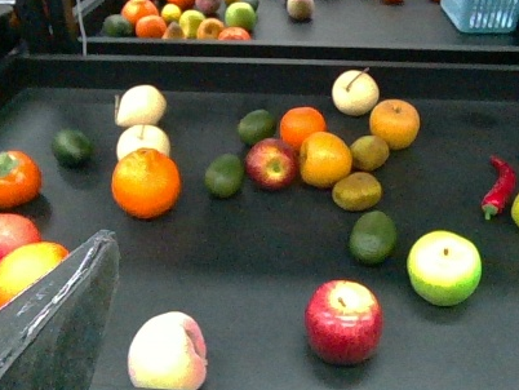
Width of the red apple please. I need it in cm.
7.9 cm
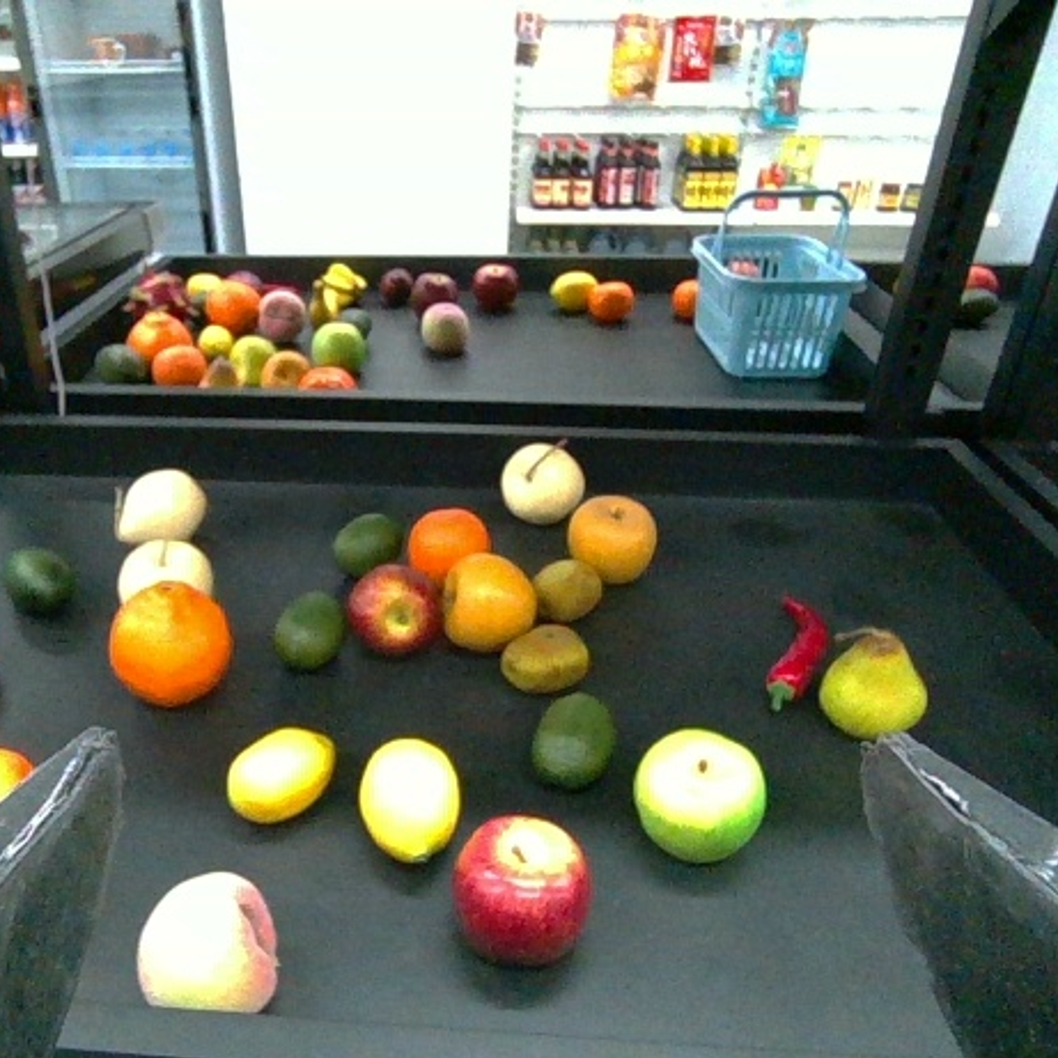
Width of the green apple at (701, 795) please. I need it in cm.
8.3 cm
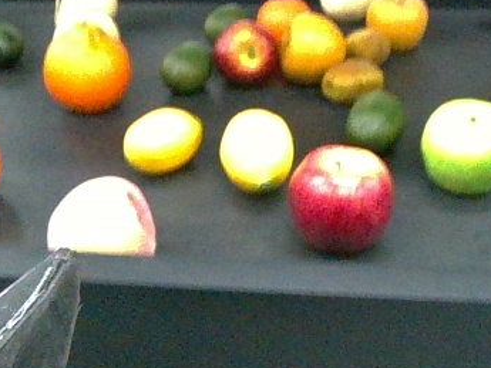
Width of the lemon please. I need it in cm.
6.9 cm
